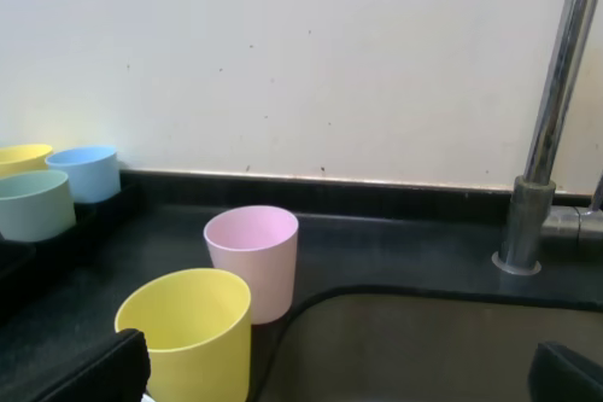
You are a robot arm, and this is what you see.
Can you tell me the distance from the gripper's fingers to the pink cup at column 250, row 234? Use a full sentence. The pink cup at column 250, row 234 lies roughly 25.8 centimeters from the fingertips.
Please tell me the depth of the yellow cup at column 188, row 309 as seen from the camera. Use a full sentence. The yellow cup at column 188, row 309 lies at roughly 26.5 centimeters from the camera.
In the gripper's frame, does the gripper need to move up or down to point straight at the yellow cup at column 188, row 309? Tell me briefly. The gripper should go down.
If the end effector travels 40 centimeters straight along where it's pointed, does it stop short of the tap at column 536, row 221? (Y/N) N
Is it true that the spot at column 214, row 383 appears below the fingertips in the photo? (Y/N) Y.
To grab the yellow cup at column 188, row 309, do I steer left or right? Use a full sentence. The lateral correction needed for the yellow cup at column 188, row 309 is to the left.
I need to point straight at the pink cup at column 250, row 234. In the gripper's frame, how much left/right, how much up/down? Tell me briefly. It's 8.5 centimeters to the left and 9.9 centimeters down.
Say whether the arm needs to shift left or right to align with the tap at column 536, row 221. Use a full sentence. The tap at column 536, row 221 is positioned to the gripper's right.
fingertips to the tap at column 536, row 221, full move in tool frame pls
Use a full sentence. It's 17.7 centimeters to the right, 10.2 centimeters down and 25.7 centimeters forward in the gripper's frame.
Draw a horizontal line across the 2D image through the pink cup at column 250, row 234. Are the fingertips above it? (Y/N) N.
